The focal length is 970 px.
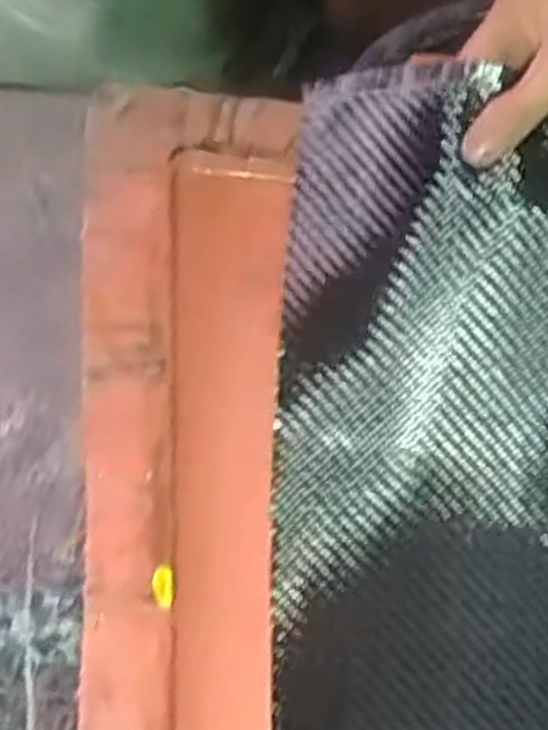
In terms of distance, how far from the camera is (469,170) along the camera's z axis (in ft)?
1.430

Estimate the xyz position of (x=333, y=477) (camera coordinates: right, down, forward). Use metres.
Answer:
(0.028, 0.053, 0.461)

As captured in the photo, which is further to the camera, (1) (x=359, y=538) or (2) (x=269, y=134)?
(2) (x=269, y=134)

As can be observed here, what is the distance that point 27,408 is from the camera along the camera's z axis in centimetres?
137.4

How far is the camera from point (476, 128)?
427 mm

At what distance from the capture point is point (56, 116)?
1.485 m

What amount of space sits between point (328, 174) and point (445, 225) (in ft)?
0.210

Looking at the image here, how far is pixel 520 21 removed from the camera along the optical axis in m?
0.414

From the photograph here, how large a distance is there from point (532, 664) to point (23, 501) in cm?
98.5

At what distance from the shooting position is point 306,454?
460 millimetres

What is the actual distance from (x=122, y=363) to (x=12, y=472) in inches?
36.90

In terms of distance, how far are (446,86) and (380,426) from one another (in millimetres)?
162

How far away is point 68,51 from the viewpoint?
1.354m

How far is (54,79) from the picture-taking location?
143.8 cm

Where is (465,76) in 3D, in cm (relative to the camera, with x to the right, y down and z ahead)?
(8.6, -13.0, 42.9)

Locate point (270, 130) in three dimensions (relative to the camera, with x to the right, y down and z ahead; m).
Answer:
(-0.001, -0.128, 0.527)

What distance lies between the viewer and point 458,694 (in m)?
0.502

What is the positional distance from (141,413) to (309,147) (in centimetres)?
15.6

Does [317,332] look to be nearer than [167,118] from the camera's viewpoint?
Yes

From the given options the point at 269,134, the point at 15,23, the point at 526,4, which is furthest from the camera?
the point at 15,23

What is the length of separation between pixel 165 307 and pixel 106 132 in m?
0.108

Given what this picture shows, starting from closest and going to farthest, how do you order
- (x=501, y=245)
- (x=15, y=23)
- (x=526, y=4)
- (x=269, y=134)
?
1. (x=526, y=4)
2. (x=501, y=245)
3. (x=269, y=134)
4. (x=15, y=23)

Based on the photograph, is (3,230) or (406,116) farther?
(3,230)
